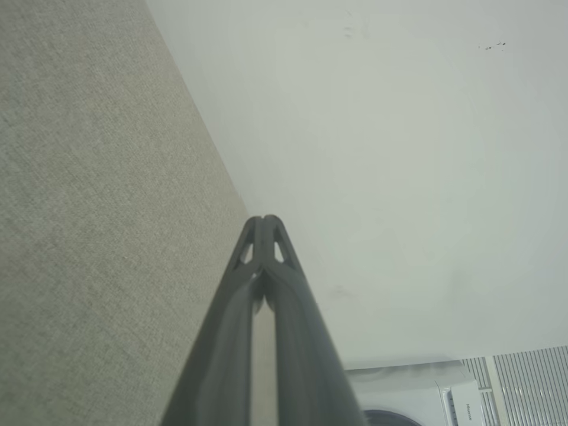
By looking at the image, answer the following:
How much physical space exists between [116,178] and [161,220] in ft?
0.116

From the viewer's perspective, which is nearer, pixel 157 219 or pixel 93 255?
pixel 93 255

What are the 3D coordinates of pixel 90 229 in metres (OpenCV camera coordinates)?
(-0.087, 0.008, 0.127)

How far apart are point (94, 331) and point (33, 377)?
0.084ft

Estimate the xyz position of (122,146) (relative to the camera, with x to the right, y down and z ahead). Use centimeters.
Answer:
(-8.8, -3.7, 15.5)

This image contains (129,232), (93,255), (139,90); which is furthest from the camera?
(139,90)

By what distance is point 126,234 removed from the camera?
144mm

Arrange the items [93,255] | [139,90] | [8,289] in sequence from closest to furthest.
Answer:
1. [8,289]
2. [93,255]
3. [139,90]

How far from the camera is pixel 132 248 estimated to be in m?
0.146

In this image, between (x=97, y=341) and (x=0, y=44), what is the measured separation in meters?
0.128

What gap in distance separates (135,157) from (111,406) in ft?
0.402

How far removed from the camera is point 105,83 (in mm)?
154

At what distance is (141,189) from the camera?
0.527 feet

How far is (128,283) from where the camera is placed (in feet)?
0.460

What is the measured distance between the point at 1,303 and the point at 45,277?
16 millimetres

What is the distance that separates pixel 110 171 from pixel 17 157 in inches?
1.65

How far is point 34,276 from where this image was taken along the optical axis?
103mm

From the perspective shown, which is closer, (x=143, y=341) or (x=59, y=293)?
(x=59, y=293)

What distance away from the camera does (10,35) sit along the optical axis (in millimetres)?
110

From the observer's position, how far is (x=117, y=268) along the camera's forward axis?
5.36 inches

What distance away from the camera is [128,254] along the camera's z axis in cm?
14.3

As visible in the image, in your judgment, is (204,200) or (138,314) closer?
(138,314)

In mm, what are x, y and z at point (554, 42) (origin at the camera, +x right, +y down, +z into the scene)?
(358, -225, 364)
